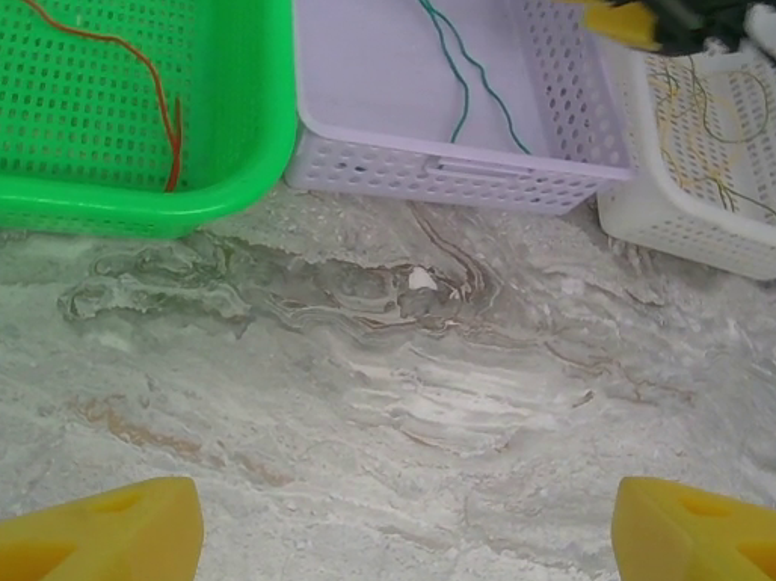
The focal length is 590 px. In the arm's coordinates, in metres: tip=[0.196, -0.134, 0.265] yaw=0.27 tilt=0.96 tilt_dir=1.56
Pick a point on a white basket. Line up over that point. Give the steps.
White basket: pixel (754, 234)
Spot straight below the gripper: (221, 557)
Error right in the picture ≈ 0.326 m
Error up in the picture ≈ 0.211 m
Picture right, in the arm's axes = (cos(yaw), sin(yaw)) = (cos(0.27), sin(0.27)) = (0.964, 0.267)
Picture up, in the arm's axes = (-sin(yaw), cos(yaw)) = (-0.267, 0.964)
Move = error right · picture right + error up · picture up = 0.326 · (0.964, 0.267) + 0.211 · (-0.267, 0.964) = (0.258, 0.290) m
Goal = tip + move = (0.196, -0.134) + (0.258, 0.290) = (0.454, 0.156) m
Distance to move = √(0.258² + 0.290²) = 0.388 m
Already lined up (within 0.02 m)? 0.388 ≥ 0.02, so no
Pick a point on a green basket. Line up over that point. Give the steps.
Green basket: pixel (89, 199)
Spot straight below the gripper: (221, 557)
Error right in the picture ≈ -0.085 m
Error up in the picture ≈ 0.137 m
Picture right, in the arm's axes = (cos(yaw), sin(yaw)) = (cos(0.27), sin(0.27)) = (0.964, 0.267)
Picture up, in the arm's axes = (-sin(yaw), cos(yaw)) = (-0.267, 0.964)
Move = error right · picture right + error up · picture up = -0.085 · (0.964, 0.267) + 0.137 · (-0.267, 0.964) = (-0.119, 0.109) m
Goal = tip + move = (0.196, -0.134) + (-0.119, 0.109) = (0.077, -0.025) m
Distance to move = √((-0.119)² + 0.109²) = 0.161 m
Already lined up (within 0.02 m)? 0.161 ≥ 0.02, so no
